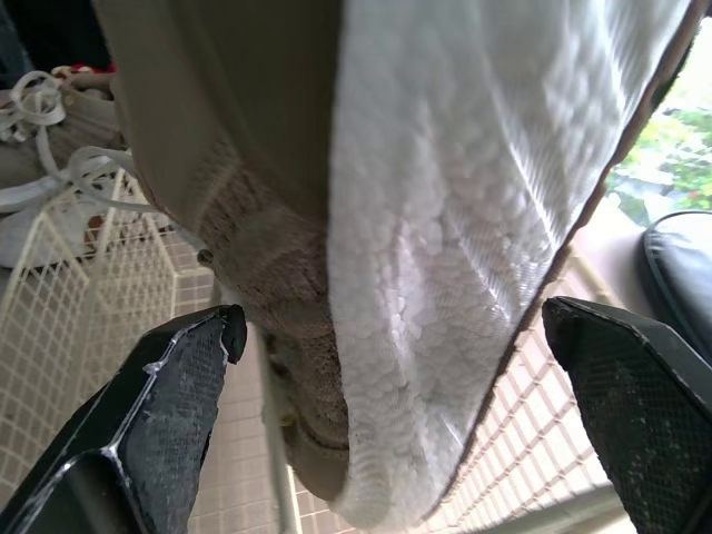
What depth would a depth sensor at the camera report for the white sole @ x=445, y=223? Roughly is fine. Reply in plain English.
70 millimeters.
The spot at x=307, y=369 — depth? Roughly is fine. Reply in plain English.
I'd estimate 98 millimeters.
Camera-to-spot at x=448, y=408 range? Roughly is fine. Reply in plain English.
Maybe 104 millimeters.
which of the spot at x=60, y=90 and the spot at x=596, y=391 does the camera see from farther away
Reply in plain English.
Probably the spot at x=60, y=90.
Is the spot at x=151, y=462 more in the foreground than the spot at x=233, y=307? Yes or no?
yes
